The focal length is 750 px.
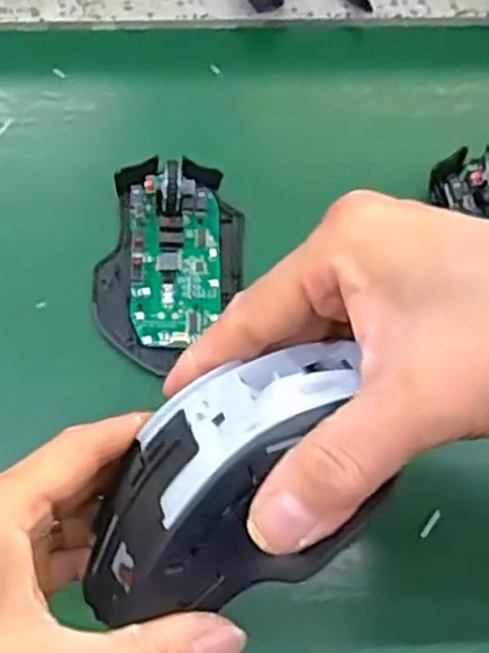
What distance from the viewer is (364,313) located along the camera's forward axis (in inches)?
8.07

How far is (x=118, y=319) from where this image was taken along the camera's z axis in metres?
0.373

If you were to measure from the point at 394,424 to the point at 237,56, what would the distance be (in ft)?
1.084

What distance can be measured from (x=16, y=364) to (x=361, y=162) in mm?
227

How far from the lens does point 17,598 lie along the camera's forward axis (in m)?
0.193

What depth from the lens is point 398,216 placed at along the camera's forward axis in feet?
0.670

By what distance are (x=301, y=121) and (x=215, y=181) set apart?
81mm

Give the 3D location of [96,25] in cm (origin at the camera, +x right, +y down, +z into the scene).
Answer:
(-9.2, -18.4, 45.2)

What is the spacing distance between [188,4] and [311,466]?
360 mm

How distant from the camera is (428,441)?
187 millimetres

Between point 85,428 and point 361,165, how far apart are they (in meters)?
0.270

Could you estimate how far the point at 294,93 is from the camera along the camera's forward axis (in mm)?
457

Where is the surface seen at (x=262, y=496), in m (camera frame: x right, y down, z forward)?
(0.004, 0.044, 0.195)

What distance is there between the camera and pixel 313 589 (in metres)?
0.359

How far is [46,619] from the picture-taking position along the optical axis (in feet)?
0.636

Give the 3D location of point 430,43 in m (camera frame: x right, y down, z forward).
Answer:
(0.110, -0.171, 0.477)

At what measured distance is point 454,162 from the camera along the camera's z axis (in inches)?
16.76

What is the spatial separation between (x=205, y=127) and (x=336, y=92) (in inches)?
3.33
